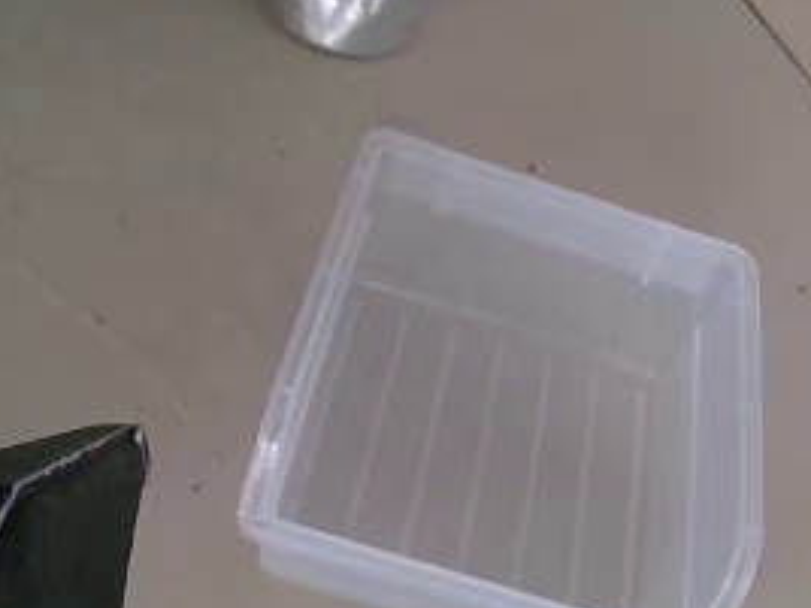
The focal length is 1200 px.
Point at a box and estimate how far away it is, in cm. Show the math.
Location: (506, 403)
Edges: (291, 338), (765, 496)
Span in the image = √((765 - 291)² + (496 - 338)²) = 500 px
Real span ≈ 11.5 cm
Depth = focal length × real span / span in the image = 1200 × 11.5 / 500 = 27.6 cm
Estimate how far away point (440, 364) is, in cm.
30.7
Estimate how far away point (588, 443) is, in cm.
30.5
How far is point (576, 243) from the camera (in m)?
0.304
